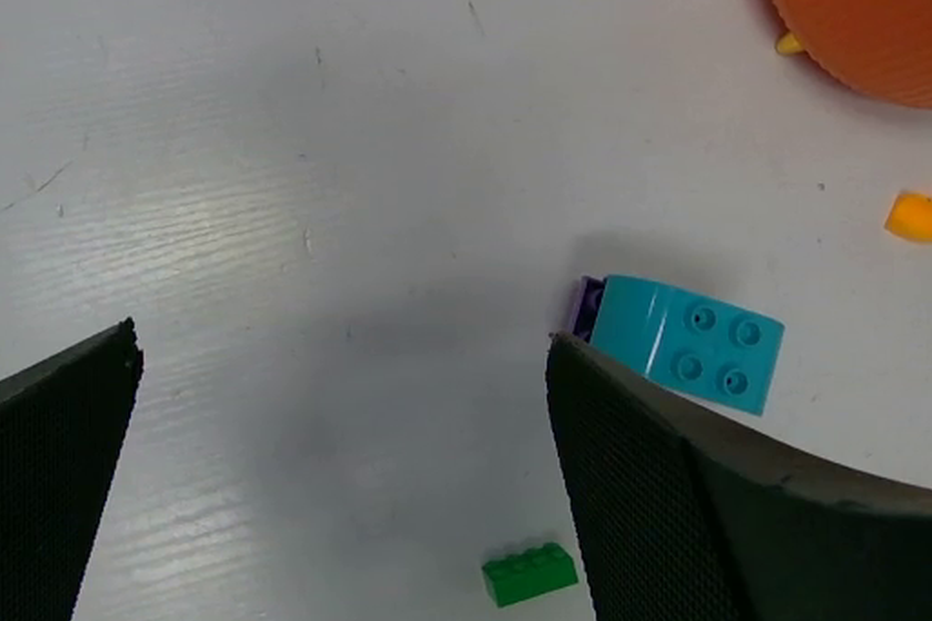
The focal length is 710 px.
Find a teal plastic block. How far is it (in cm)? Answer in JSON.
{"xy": [705, 347], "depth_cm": 22.8}
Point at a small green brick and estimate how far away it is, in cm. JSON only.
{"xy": [540, 571], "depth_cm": 26.0}
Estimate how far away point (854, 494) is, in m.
0.067
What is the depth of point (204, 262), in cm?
26.2
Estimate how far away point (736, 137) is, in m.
0.287
